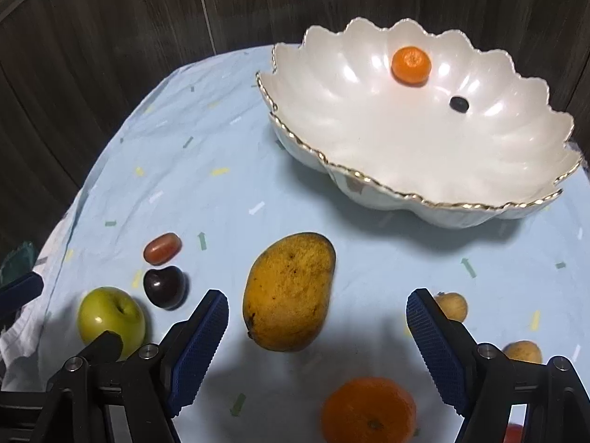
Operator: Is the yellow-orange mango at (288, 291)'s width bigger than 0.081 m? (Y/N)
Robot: N
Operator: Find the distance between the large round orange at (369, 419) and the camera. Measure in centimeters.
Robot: 10.3 cm
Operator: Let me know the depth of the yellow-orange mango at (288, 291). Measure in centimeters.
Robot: 14.4 cm
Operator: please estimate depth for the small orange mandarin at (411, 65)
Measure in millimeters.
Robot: 274 mm
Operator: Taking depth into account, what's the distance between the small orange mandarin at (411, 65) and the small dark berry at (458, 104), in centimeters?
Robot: 6.6 cm
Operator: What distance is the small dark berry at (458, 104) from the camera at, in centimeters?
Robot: 26.4 cm
